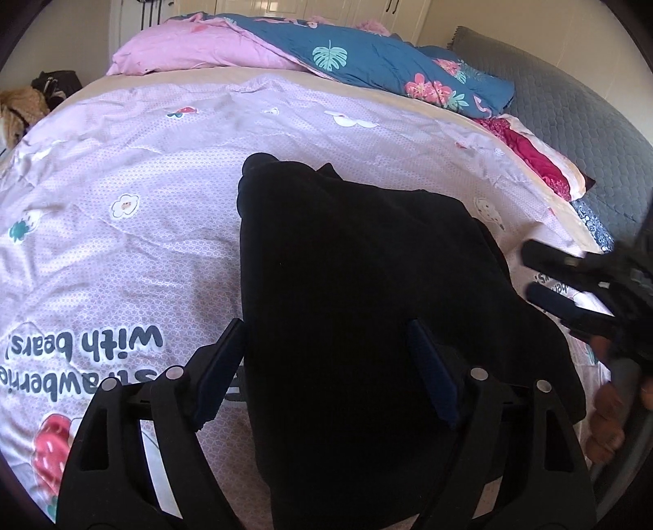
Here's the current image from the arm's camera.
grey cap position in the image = can't see any grey cap
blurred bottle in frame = N
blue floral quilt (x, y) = (x=367, y=56)
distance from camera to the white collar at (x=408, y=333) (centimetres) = not visible
